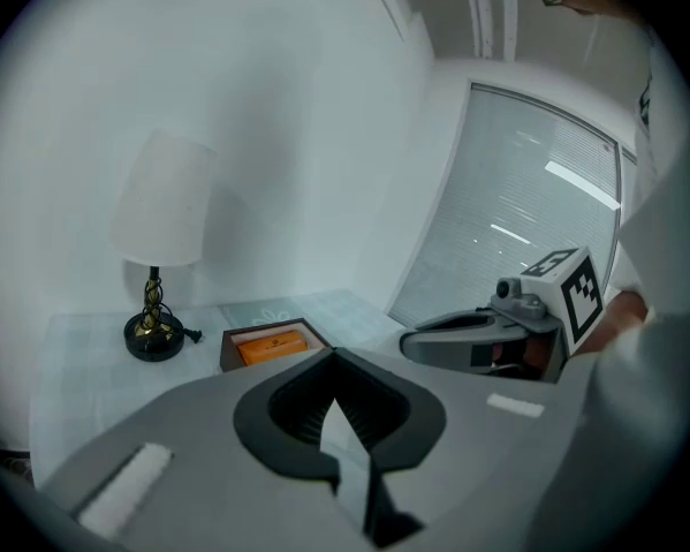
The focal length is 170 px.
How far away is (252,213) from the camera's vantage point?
0.415 m

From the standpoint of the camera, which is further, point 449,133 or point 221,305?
point 449,133

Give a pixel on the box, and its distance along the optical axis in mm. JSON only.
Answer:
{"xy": [272, 343], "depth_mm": 311}

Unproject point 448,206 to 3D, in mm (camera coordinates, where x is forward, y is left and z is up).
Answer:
(807, -552, 360)

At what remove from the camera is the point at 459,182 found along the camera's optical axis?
2.527 feet

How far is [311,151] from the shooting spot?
1.493 feet

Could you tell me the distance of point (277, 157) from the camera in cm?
38.5

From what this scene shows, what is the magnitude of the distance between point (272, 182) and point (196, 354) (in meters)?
0.457

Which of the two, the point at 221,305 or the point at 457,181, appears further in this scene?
the point at 457,181

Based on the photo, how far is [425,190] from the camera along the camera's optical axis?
2.789 ft

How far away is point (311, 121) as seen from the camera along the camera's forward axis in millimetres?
396

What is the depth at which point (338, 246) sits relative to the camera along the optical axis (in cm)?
80.6

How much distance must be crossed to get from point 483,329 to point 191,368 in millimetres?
448

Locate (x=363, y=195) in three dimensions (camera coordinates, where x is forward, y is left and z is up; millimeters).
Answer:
(782, -90, 387)

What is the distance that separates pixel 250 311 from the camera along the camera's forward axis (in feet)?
1.627

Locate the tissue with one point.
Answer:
(346, 435)

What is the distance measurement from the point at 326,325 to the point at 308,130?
644mm

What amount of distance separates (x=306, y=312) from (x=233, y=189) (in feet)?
1.557

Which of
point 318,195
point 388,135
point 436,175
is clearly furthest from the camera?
point 436,175
